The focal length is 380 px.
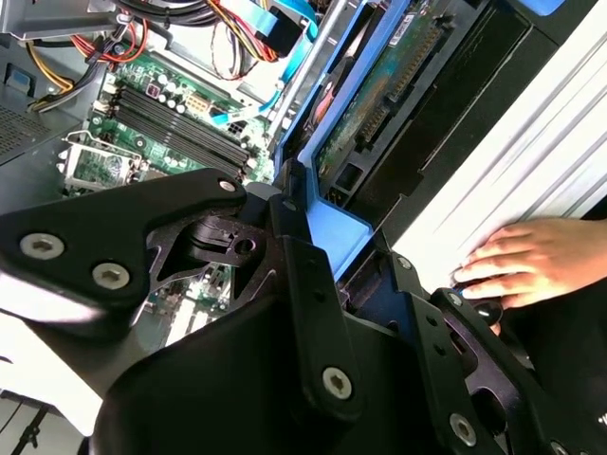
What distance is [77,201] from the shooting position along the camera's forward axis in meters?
0.077

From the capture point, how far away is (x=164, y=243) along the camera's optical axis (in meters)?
0.090

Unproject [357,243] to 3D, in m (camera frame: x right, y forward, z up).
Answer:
(0.020, 0.135, -0.006)

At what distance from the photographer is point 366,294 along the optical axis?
4.94 inches

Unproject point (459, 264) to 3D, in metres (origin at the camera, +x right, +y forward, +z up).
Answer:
(0.195, 0.465, -0.049)

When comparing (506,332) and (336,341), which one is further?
(506,332)

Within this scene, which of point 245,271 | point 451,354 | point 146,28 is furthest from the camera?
point 146,28

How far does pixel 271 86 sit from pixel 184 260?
28.8 centimetres

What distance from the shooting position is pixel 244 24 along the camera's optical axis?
26.8cm

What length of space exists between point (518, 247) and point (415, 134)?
1.146 ft

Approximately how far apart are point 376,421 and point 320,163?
0.108 metres

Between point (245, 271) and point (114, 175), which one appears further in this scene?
point (114, 175)

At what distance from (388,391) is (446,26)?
0.364 feet

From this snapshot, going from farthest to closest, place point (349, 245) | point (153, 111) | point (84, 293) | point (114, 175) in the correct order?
point (114, 175)
point (153, 111)
point (349, 245)
point (84, 293)

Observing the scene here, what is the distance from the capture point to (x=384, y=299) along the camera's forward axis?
11.4 cm

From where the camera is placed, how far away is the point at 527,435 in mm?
82

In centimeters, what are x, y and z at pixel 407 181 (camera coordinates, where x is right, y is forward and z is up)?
(3.9, 14.1, 1.7)

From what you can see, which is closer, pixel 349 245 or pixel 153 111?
pixel 349 245

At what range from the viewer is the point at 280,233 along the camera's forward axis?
10.1cm

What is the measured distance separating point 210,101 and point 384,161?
0.848 ft

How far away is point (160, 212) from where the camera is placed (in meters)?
0.086

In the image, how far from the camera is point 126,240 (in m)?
0.074
